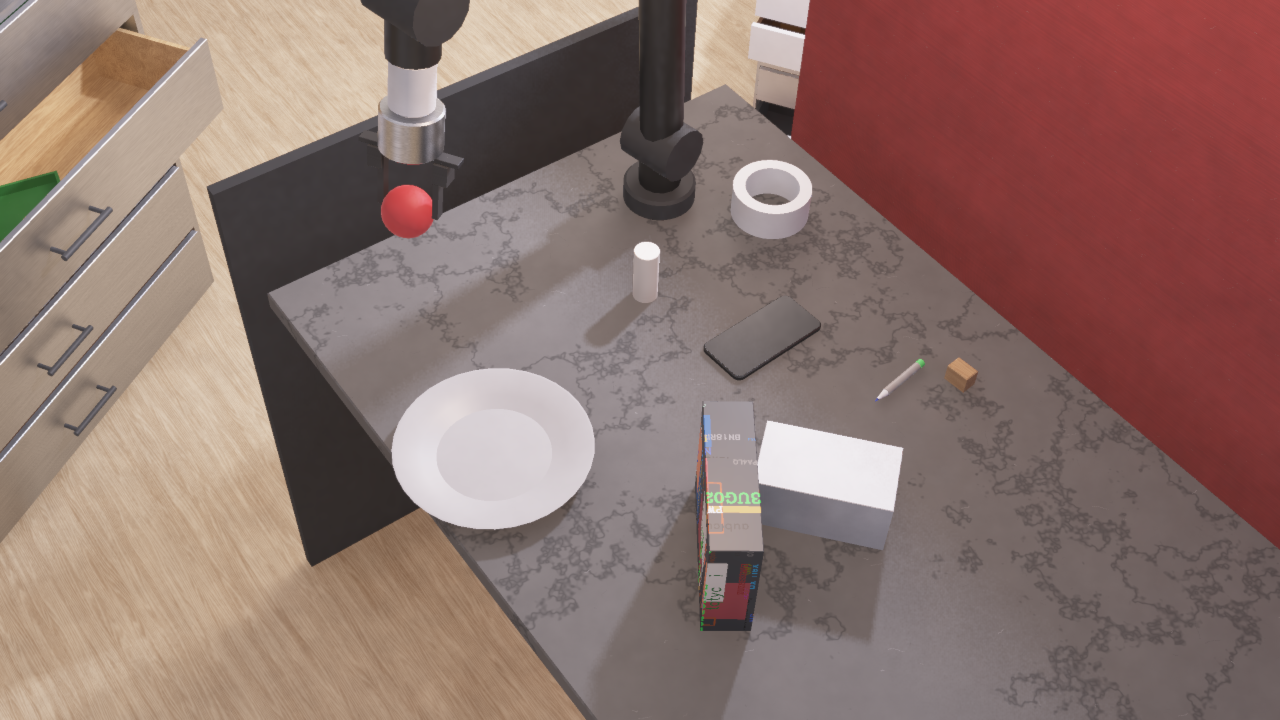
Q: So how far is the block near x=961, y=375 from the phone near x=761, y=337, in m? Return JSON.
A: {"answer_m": 0.26}
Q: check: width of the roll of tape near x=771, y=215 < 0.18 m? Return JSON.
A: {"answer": true}
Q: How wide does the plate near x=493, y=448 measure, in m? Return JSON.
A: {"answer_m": 0.24}
